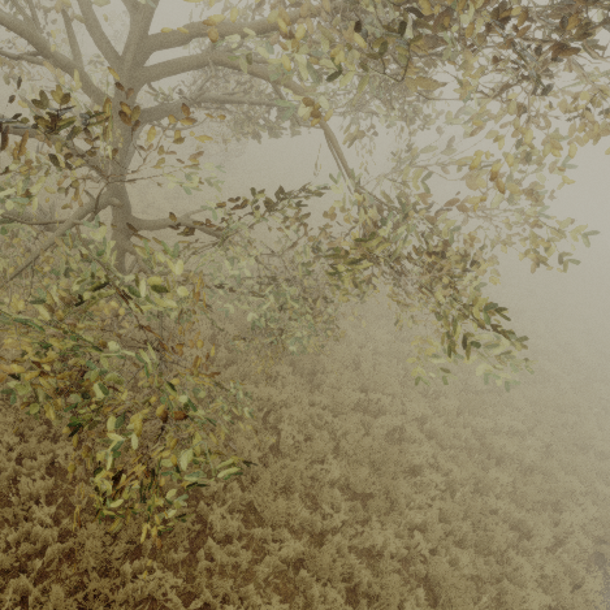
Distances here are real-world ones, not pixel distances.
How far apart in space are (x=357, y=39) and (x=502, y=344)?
387 centimetres

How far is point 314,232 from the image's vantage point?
680 inches

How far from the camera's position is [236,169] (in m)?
20.1

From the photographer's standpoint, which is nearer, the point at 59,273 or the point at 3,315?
the point at 3,315

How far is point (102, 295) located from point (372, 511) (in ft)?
19.0

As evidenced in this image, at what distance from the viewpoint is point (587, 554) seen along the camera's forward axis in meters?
8.73

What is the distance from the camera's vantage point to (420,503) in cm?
799

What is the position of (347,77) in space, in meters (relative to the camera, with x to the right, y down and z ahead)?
(0.31, -1.71, 3.32)

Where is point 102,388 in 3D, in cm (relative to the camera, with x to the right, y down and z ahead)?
(-174, 71, 339)

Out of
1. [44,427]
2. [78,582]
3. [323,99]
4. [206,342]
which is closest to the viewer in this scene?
[323,99]

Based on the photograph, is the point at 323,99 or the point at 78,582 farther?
the point at 78,582

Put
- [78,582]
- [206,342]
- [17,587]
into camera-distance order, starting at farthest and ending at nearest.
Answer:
1. [206,342]
2. [78,582]
3. [17,587]

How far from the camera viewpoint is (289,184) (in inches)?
838

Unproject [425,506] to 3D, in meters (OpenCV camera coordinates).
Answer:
(2.30, 3.89, 7.91)

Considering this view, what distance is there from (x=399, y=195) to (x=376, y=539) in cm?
542

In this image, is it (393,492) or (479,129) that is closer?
(479,129)

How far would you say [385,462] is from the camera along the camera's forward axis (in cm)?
844

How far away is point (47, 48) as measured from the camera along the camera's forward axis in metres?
5.03

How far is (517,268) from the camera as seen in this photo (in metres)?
24.1

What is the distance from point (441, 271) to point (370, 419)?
17.1 ft

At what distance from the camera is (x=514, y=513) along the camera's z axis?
8.61 meters
